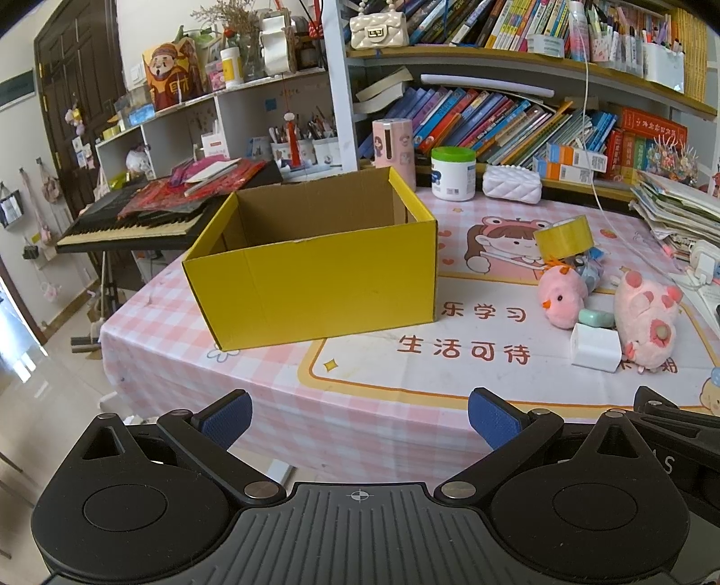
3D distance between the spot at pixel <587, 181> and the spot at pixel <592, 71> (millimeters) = 261
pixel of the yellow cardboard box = <314, 266>
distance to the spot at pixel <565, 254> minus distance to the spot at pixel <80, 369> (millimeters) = -1030
